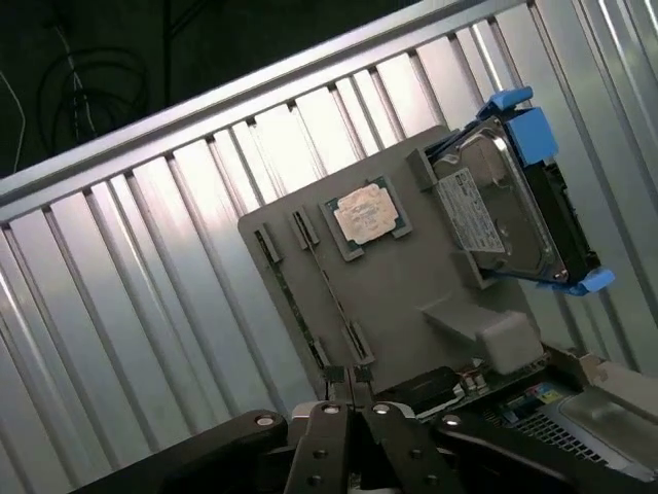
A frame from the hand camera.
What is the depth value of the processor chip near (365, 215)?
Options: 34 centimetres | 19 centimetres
34 centimetres
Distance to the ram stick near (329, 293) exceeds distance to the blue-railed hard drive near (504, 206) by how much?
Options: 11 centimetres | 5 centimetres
11 centimetres
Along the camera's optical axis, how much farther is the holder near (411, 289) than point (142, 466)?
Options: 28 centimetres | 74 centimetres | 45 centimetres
28 centimetres
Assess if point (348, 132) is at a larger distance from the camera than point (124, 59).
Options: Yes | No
No
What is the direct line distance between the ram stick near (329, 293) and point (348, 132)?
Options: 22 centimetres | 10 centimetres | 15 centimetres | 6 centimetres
15 centimetres
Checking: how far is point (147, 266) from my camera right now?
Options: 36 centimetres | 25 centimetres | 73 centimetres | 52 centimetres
36 centimetres
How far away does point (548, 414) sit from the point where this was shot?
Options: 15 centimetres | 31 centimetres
31 centimetres
